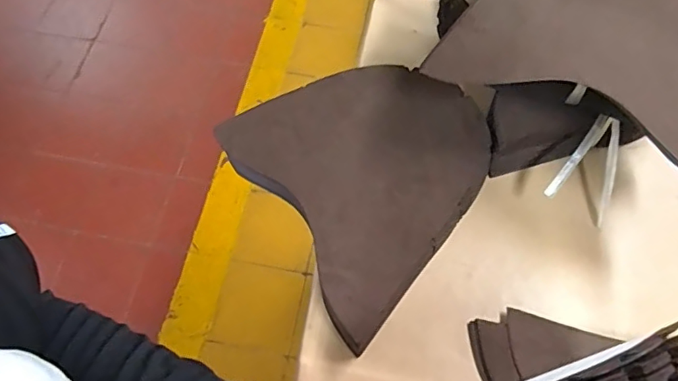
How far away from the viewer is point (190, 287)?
1202 mm

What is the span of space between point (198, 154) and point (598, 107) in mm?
1062

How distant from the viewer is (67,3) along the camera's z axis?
152.1 centimetres

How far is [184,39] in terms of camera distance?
4.951 feet

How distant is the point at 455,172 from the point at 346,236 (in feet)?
0.380

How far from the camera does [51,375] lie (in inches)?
11.25

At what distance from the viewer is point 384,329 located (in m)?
0.454

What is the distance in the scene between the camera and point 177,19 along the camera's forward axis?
1519 mm

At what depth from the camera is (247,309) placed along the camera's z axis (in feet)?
3.939

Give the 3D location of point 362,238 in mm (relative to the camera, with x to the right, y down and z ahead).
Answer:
(21, 43, 454)

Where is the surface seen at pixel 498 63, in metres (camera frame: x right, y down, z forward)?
(0.128, -0.102, 0.413)

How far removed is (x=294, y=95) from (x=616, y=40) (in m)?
0.285

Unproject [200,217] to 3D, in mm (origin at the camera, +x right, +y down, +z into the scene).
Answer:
(-344, 66, 1273)

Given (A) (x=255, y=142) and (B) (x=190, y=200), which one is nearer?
(A) (x=255, y=142)

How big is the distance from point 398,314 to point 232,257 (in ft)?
2.767

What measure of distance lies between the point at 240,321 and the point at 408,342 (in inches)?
32.02

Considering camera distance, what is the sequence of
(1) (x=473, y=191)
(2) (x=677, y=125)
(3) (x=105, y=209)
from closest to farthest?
1. (2) (x=677, y=125)
2. (1) (x=473, y=191)
3. (3) (x=105, y=209)

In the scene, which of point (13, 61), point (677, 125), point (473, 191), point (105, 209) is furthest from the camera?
point (13, 61)

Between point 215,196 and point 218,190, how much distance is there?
0.056 feet

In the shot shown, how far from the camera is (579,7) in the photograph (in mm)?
416

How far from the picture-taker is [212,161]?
132.3 centimetres

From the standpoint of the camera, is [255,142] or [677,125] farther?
[255,142]
